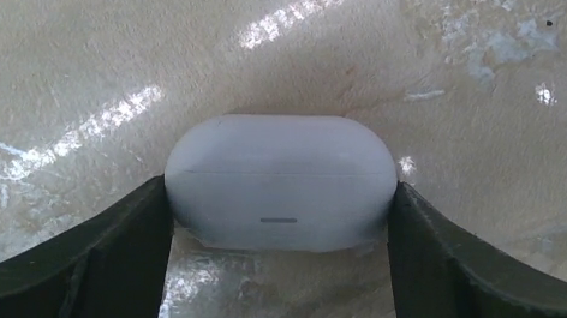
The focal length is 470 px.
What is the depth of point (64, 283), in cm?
7.3
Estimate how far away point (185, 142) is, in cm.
12.8
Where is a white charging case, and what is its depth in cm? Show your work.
Location: (255, 183)
Endpoints: (165, 180), (395, 186)
Span in the image = sqrt((395 - 165)**2 + (186 - 180)**2) = 230 px
Actual span ~ 6.3 cm
Depth = focal length * actual span / span in the image = 470 * 6.3 / 230 = 12.9 cm
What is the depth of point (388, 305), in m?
0.157
